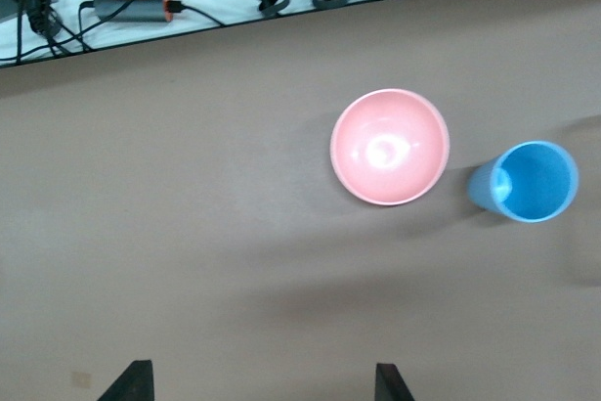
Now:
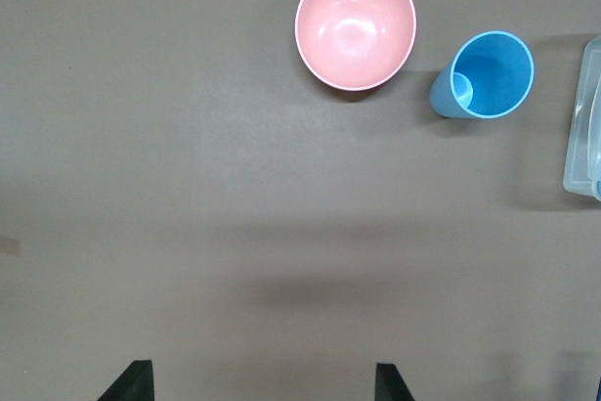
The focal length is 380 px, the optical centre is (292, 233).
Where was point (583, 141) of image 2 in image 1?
out of view
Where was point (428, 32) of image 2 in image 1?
[455, 136]
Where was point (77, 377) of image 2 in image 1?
out of view
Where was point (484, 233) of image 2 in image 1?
[543, 317]
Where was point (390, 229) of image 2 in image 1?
[446, 324]
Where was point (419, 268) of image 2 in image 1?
[482, 360]
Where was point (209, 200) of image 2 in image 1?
[265, 316]
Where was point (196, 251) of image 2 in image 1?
[258, 367]
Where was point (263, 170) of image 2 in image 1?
[314, 282]
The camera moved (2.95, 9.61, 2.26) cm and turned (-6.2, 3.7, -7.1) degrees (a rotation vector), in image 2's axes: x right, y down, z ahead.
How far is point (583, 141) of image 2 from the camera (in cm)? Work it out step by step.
In image 1: out of view, so can't triangulate
Depth by eye ~ 46.9 cm
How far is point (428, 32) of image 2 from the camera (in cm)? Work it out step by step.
In image 1: (455, 136)
Lens distortion: small
Corrected for the turn = (455, 136) rotated by (6.2, -3.7, 7.1) degrees = (444, 114)
Parallax in y = 114 - 32 = 82 px
Pixels from centre = 114 - 233 = -119 px
Depth = (focal length * move down - pixels from centre * move ahead) / parallax = (380 * 9.61 - (-119) * 2.26) / 82 = (3651.8 - (-268.94)) / 82 = 3920.74 / 82 = 47.8 cm
